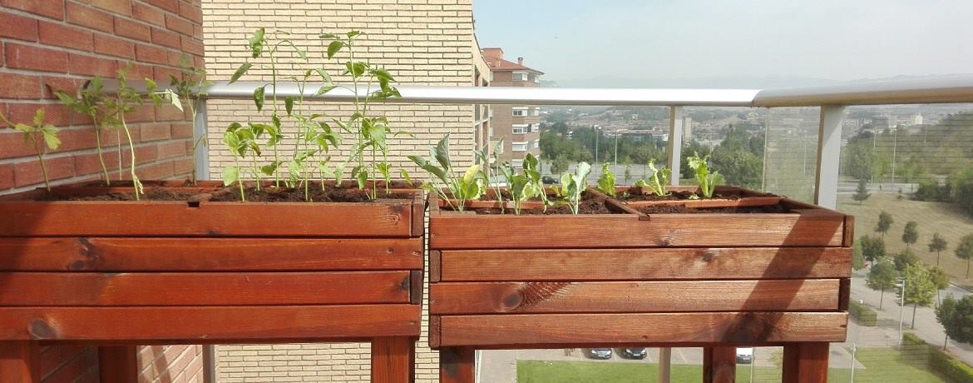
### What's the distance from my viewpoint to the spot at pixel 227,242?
Approximately 1.40 meters.

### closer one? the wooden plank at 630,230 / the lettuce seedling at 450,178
The wooden plank.

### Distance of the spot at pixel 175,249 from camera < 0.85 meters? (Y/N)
N.

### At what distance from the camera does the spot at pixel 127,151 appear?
Approximately 2.06 meters.

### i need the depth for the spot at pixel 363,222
Approximately 1.40 meters.

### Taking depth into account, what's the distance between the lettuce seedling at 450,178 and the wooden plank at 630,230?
Approximately 0.47 meters.

